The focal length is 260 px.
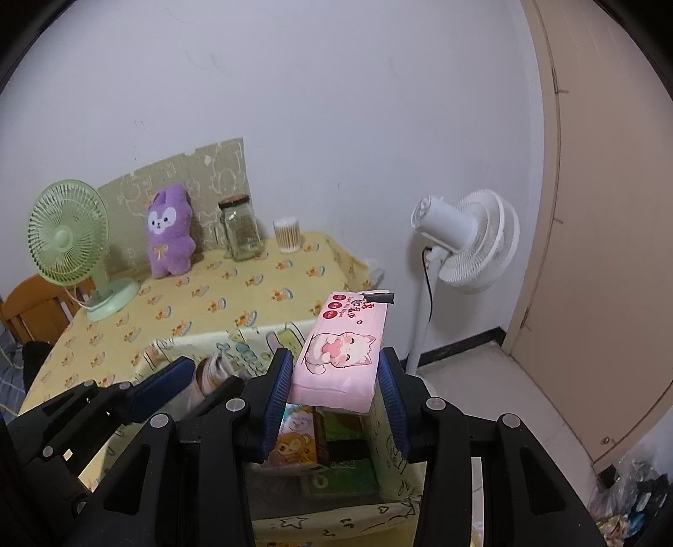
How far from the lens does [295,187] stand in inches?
24.49

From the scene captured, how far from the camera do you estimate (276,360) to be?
10.7cm

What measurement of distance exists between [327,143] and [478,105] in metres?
0.513

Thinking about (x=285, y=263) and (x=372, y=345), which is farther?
(x=285, y=263)

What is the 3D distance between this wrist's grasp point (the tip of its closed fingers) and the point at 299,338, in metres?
0.081

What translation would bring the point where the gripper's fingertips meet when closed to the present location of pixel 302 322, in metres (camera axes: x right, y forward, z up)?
(-0.026, 0.074, 0.010)

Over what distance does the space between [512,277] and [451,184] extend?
560 mm

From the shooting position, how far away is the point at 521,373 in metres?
1.001

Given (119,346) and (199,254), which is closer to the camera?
(119,346)

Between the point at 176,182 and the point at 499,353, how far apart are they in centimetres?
153.4

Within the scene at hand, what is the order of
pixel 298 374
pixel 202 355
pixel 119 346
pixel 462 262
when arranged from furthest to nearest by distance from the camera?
1. pixel 462 262
2. pixel 119 346
3. pixel 202 355
4. pixel 298 374

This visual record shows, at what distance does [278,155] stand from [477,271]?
0.550 metres

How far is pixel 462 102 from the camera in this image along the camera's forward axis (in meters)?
0.561

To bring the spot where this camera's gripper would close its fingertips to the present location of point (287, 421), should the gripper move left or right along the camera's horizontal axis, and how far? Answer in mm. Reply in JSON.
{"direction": "left", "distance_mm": 32}

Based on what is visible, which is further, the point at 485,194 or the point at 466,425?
the point at 485,194

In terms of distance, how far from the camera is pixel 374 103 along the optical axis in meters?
0.541

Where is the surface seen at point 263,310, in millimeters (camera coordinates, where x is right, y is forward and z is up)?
(-109, 392, -32)

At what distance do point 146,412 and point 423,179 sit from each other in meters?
0.781

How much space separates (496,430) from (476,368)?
1.254 meters

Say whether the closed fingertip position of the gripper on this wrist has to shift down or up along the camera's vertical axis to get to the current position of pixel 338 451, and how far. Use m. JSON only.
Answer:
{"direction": "down", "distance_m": 0.078}

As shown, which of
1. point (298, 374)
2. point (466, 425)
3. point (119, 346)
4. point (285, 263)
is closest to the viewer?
point (466, 425)

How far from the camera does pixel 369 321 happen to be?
5.44 inches

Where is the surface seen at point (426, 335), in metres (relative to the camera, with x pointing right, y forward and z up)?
(0.386, 1.031, -0.191)

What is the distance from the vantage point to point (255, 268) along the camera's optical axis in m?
0.525

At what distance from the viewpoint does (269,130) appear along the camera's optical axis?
532 millimetres

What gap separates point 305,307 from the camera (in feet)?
1.288

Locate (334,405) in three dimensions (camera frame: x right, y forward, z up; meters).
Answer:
(0.000, 0.107, -0.051)
